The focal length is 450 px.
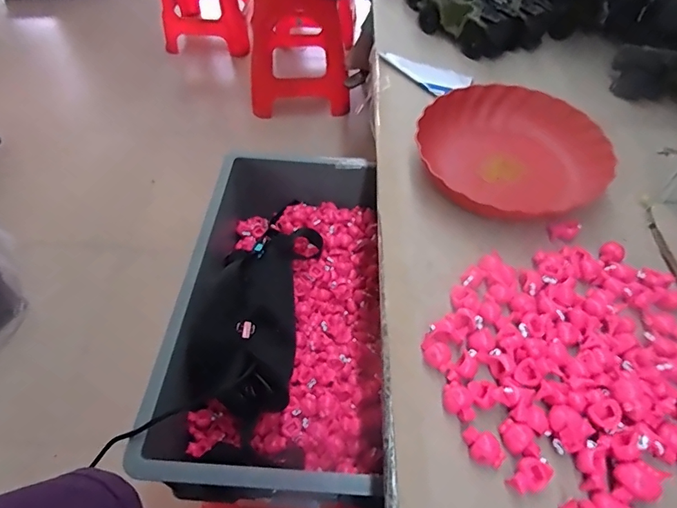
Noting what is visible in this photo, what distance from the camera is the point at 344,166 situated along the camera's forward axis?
77.5 centimetres

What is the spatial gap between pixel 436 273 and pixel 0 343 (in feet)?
3.983

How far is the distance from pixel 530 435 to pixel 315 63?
2.115m

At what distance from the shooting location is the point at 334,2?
67.38 inches

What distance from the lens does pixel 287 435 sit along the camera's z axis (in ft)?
1.877

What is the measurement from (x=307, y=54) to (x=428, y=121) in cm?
173.5

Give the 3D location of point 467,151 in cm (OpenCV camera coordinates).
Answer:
(18.5, -14.6, 64.7)

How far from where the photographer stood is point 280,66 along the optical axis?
7.036 feet

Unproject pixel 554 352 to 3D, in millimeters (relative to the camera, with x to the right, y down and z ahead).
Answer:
(210, 96, 439)

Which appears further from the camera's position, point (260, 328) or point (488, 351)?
point (260, 328)

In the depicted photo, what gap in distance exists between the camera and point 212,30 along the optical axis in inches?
85.60

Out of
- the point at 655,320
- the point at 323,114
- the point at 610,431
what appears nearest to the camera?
the point at 610,431

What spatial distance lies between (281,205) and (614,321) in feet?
1.828

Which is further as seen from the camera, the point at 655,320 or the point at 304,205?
the point at 304,205

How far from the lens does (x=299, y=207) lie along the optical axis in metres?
0.807

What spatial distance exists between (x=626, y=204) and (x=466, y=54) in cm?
40.0

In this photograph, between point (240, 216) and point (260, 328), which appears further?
point (240, 216)

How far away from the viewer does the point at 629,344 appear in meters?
0.443

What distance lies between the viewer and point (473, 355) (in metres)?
0.427

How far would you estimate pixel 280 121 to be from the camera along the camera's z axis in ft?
6.324

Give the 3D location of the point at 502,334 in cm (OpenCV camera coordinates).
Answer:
(16.5, 8.1, 45.4)

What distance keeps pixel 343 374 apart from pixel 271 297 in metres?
0.150

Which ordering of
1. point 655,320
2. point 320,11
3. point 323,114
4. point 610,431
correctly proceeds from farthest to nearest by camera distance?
point 323,114 → point 320,11 → point 655,320 → point 610,431
